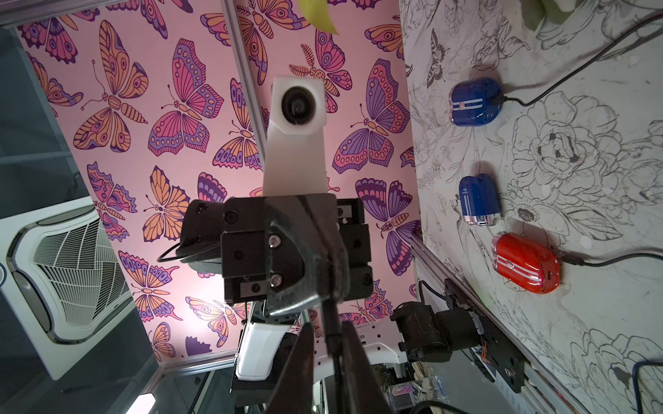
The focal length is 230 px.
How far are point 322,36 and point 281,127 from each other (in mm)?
580

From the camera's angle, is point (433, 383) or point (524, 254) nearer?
point (524, 254)

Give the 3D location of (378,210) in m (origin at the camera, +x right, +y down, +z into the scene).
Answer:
(0.164, 0.021, 0.720)

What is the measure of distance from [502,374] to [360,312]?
47.4cm

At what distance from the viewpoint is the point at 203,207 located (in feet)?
0.724

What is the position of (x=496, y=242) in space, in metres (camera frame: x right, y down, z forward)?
(0.220, 0.047, 0.300)

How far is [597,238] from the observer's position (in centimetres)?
21.0

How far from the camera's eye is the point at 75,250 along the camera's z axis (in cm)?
170.1

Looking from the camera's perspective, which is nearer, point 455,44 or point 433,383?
point 455,44

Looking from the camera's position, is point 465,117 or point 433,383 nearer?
point 465,117

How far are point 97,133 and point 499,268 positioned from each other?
97.5 centimetres

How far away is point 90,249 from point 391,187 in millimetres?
2340

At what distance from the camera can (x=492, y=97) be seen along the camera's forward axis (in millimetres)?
278

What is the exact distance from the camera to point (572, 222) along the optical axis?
0.230 meters

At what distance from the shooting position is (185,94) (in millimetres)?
632

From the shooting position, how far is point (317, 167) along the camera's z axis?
15.8 centimetres

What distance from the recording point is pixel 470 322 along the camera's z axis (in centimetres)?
42.1

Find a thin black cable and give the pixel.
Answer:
[333,343]
